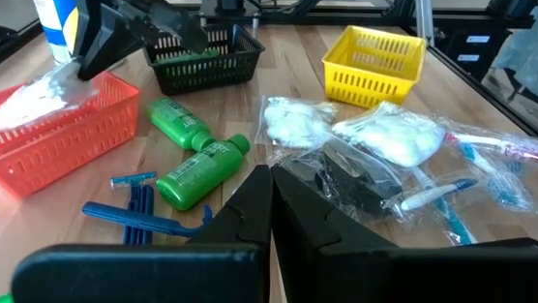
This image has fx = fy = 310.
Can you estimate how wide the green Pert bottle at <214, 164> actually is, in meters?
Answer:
Approx. 0.036 meters.
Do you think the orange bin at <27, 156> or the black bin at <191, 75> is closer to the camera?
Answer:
The orange bin.
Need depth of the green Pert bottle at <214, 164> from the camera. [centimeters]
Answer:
Approx. 29.1 centimeters.
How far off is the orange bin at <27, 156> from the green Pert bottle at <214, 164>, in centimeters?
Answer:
Approx. 15.8 centimeters.
